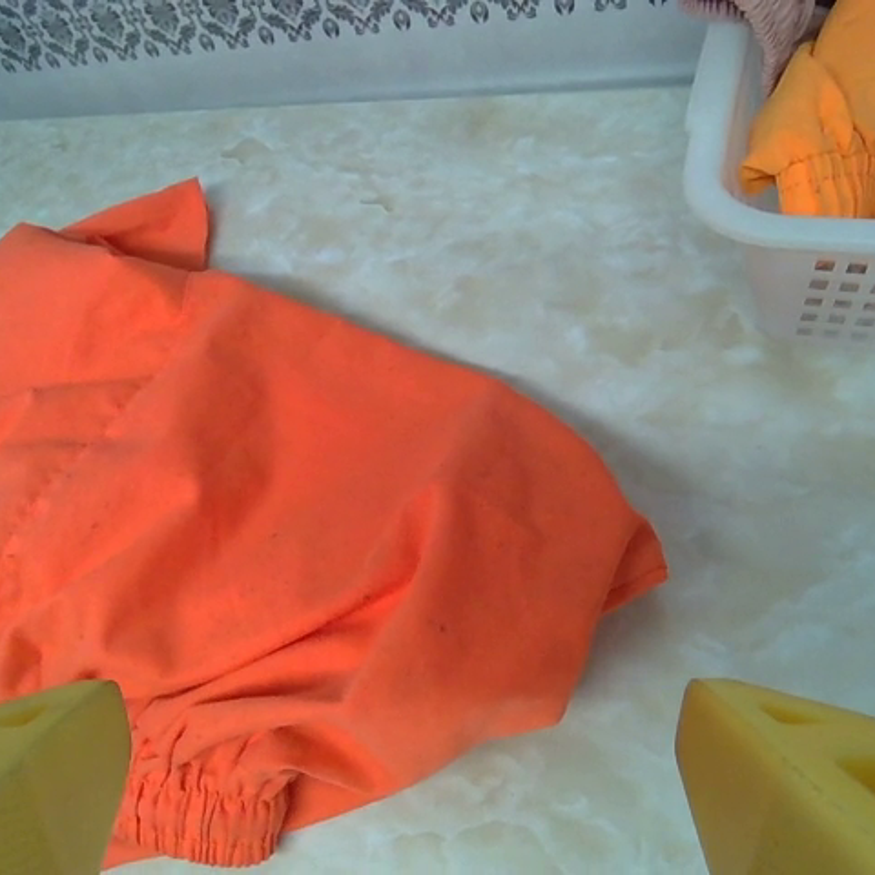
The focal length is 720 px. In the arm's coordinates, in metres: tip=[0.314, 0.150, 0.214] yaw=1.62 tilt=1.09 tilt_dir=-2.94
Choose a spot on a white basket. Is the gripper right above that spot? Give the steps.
White basket: pixel (839, 276)
Going straight down, the gripper lands at: (565, 864)
Error right in the picture ≈ 0.136 m
Error up in the picture ≈ 0.182 m
Picture right, in the arm's axes = (cos(yaw), sin(yaw)) = (cos(1.62), sin(1.62)) = (-0.049, 0.999)
Picture up, in the arm's axes = (-sin(yaw), cos(yaw)) = (-0.999, -0.049)
Move = error right × picture right + error up × picture up = 0.136 × (-0.049, 0.999) + 0.182 × (-0.999, -0.049) = (-0.188, 0.127) m
Goal = tip + move = (0.314, 0.150) + (-0.188, 0.127) = (0.126, 0.277) m
Length of the move = √((-0.188)² + 0.127²) = 0.227 m
Lined up (within 0.02 m)? 0.227 ≥ 0.02, so no
